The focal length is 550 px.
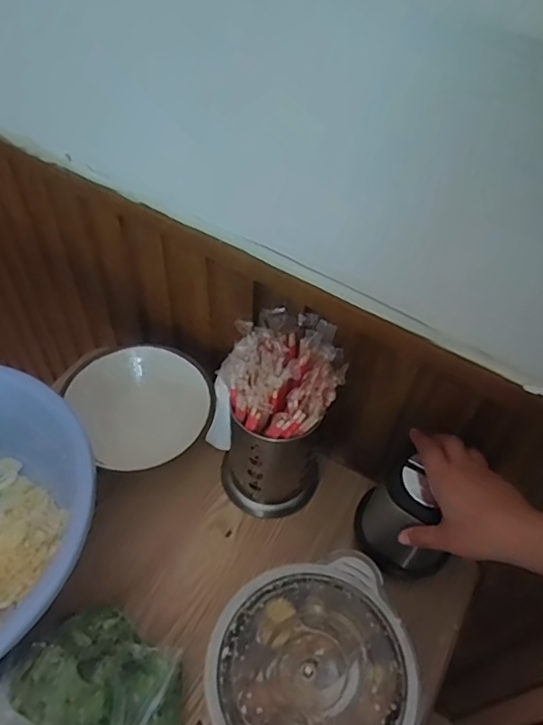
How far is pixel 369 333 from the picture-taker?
0.530 metres

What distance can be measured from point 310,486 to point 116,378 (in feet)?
0.887

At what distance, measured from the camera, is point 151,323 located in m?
0.742

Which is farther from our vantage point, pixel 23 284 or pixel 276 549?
pixel 23 284

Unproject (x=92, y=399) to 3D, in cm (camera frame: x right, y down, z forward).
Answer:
(-21.2, 4.4, 64.4)

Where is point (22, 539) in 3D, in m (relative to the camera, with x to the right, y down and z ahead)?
(-0.270, 0.191, 0.591)

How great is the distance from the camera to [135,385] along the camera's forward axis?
666 millimetres

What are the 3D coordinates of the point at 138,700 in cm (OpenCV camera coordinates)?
(-11.0, 27.9, 45.1)

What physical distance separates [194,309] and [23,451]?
269 mm

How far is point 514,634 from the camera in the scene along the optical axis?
0.740m

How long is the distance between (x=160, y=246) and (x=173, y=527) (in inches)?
12.74

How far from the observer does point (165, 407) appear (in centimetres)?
67.5

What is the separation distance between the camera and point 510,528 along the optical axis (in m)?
0.420

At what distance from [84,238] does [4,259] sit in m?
0.267

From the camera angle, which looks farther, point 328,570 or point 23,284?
point 23,284

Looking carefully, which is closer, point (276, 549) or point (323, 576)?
point (323, 576)

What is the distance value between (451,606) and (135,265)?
531mm

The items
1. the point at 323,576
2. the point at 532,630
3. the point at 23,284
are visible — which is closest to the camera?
the point at 323,576

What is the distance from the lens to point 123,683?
455 millimetres

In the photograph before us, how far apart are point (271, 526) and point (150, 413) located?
0.200 m

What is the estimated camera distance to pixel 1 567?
1.881ft

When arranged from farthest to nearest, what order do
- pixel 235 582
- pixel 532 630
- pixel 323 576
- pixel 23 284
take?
1. pixel 23 284
2. pixel 532 630
3. pixel 235 582
4. pixel 323 576

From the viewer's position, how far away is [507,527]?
1.383 ft
